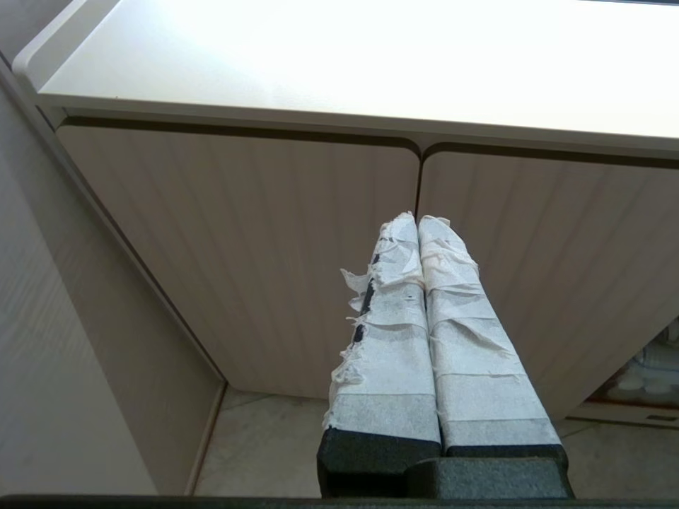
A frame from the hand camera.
(1) Of the surface at (x=54, y=225) and the surface at (x=180, y=141), which has the smaller depth?
Solution: The surface at (x=180, y=141)
(2) Length of the straight line joining the surface at (x=180, y=141) and the surface at (x=95, y=457)?
Solution: Approx. 54.6 cm
(3) Compute the depth difference, the surface at (x=95, y=457) minus the surface at (x=152, y=133).
Solution: Approx. 24.7 cm
(4) Camera-to-surface at (x=560, y=81) range?
Solution: Approx. 47.9 cm
(5) Kindly provide the distance between the surface at (x=123, y=51) and the surface at (x=152, y=133).
Solution: Approx. 10.5 cm
(6) Between the surface at (x=560, y=81) and the surface at (x=8, y=276), how far is it?
Solution: Approx. 65.9 cm
(7) Tell me the distance from the camera to the surface at (x=123, y=51).
Solution: Approx. 53.7 cm
